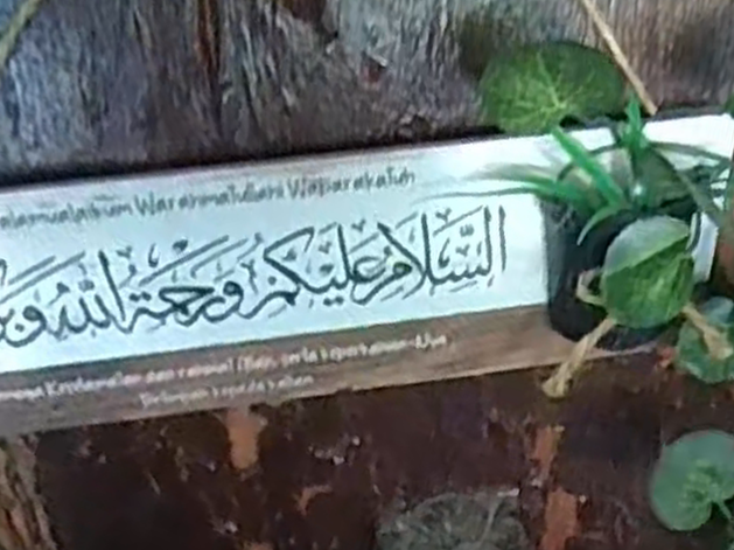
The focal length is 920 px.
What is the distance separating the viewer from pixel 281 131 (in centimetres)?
26.9

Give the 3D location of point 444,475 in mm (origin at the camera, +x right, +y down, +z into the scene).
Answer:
(28, 72, 325)

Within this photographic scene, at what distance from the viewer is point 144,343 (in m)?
0.279

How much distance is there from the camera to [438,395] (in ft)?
1.028

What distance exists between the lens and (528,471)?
0.328 meters

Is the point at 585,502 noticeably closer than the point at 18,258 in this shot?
No

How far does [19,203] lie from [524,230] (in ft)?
0.473

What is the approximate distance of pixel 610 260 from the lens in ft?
0.839

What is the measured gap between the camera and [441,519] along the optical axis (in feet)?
1.055

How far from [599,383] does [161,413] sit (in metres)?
0.148

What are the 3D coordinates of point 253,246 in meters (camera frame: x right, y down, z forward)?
(-0.033, -0.008, 0.269)

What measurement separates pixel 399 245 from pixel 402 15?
0.212ft

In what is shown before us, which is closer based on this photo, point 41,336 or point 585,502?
point 41,336

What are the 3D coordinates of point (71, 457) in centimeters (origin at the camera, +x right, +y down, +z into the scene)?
(-9.6, 5.9, 29.8)

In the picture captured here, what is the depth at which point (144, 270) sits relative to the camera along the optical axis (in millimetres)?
268

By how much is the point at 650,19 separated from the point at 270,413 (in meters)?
0.169

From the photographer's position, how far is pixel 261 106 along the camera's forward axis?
0.868ft

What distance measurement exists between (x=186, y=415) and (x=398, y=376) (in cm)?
7.0

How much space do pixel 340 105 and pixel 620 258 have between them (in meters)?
0.090

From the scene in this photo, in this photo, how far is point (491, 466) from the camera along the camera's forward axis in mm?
326

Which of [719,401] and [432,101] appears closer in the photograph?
[432,101]
